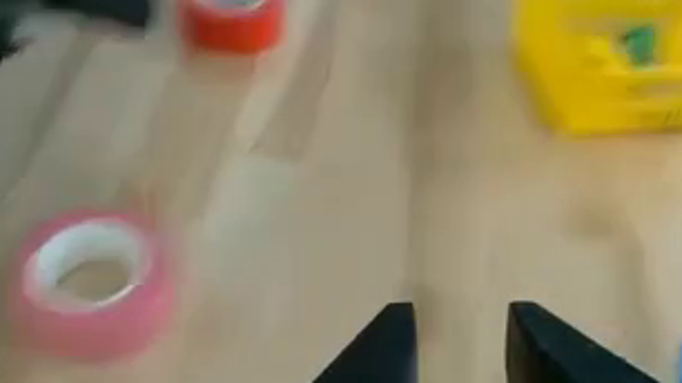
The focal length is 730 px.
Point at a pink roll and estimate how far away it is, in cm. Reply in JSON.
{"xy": [92, 330], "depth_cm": 27.3}
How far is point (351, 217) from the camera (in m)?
0.355
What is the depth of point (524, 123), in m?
0.423
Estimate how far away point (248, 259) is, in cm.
32.9
